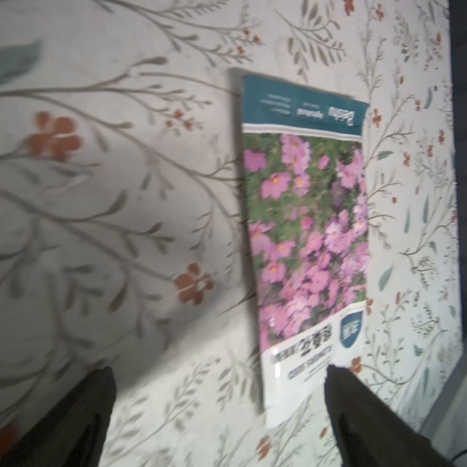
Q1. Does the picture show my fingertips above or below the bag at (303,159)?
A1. The fingertips appear below the bag at (303,159) in the picture.

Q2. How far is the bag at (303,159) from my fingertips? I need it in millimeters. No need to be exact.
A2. The bag at (303,159) is 111mm away.

